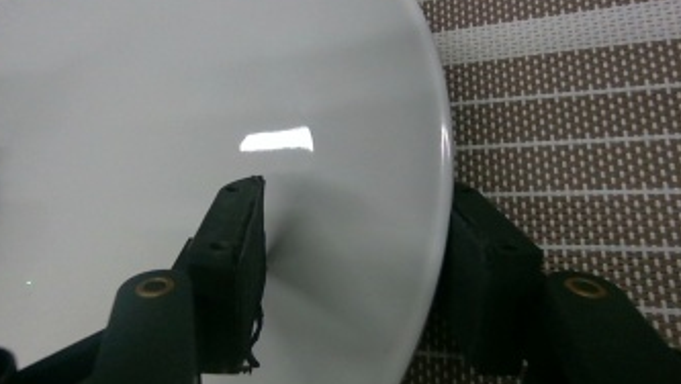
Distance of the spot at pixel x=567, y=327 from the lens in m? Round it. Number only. 0.06
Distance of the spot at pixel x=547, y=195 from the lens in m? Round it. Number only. 0.11
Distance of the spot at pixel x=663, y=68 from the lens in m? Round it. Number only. 0.11
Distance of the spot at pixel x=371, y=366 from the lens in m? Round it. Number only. 0.08
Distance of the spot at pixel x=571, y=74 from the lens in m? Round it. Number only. 0.11
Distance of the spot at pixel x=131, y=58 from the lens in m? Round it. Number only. 0.15
